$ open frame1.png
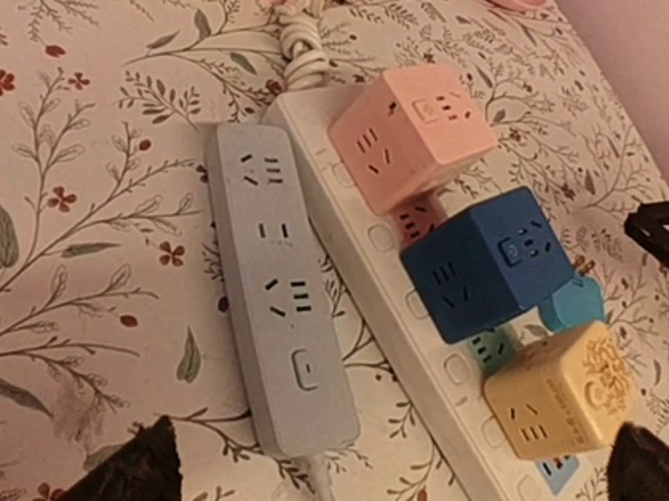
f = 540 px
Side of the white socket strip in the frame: right.
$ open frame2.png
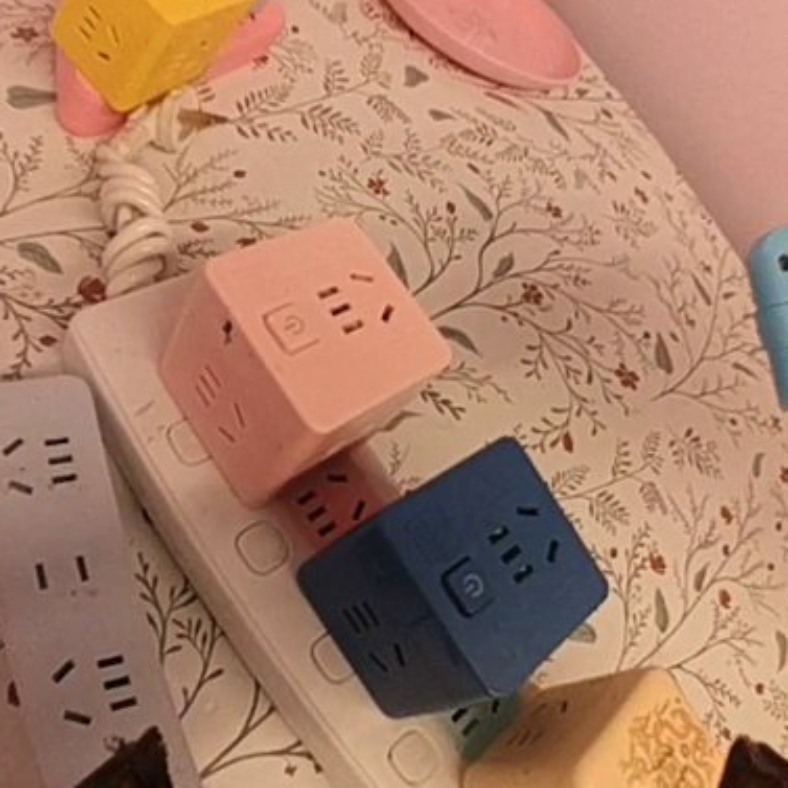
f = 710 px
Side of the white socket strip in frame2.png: left.
